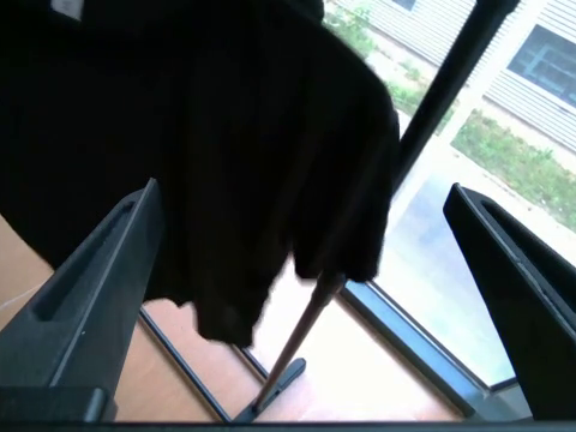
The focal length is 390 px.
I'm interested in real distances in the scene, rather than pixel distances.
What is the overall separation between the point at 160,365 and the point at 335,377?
20.76 inches

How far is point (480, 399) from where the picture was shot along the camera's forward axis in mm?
1181

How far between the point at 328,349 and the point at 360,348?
0.357ft

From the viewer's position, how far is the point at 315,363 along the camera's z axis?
3.964 feet

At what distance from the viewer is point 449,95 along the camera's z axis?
0.26 metres

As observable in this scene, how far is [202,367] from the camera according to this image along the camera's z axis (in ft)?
3.67

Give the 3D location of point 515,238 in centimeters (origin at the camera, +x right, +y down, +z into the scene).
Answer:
(6.3, 0.6, 10.9)

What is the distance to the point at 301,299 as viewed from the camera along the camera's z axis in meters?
1.31

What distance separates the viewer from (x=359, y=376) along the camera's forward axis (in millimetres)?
1210

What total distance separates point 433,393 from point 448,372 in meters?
0.08

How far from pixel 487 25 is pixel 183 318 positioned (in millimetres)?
1152

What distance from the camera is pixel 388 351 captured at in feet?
4.19

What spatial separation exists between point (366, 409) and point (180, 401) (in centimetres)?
54.5

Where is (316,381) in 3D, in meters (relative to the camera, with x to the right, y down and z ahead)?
(0.084, 0.503, 1.177)

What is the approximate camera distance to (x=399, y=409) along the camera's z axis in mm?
1174

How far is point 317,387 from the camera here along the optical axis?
1.17 m

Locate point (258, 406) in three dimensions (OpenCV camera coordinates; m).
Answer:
(-0.078, 0.496, 1.002)
